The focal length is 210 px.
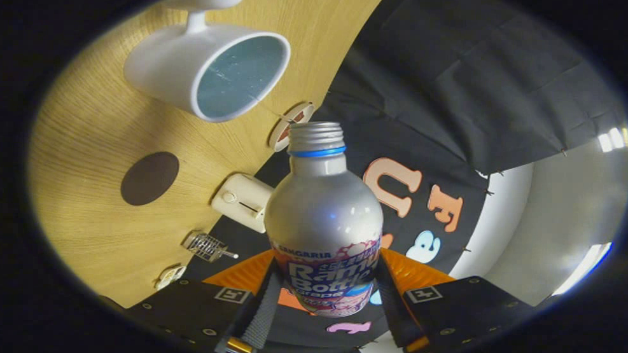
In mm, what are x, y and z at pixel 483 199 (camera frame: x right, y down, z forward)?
(1033, 164, 960)

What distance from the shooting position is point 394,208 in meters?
0.900

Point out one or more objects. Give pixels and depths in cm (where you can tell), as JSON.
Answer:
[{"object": "dark round coaster", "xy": [150, 177], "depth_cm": 20.7}, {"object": "wooden worktop", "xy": [102, 129]}, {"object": "small cream box", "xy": [242, 201], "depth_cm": 49.0}, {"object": "white cup", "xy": [210, 69]}]

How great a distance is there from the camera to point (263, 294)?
0.279ft

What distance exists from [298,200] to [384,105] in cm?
87.6

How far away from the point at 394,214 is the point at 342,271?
884 millimetres

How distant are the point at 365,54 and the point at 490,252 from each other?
182.4 centimetres

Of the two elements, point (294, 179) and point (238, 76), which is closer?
point (294, 179)

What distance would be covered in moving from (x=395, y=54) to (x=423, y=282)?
2.634 ft

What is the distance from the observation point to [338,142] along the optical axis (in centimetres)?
9.9

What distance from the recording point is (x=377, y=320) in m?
0.751

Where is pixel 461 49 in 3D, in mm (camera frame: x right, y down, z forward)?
(494, -501, 435)

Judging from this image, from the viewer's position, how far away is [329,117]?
0.923m

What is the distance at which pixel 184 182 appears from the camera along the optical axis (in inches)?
12.13

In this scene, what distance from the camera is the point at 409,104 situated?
774mm

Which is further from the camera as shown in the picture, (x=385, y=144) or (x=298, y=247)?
(x=385, y=144)

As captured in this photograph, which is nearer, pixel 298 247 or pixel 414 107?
pixel 298 247

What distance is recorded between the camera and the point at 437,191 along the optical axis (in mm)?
929
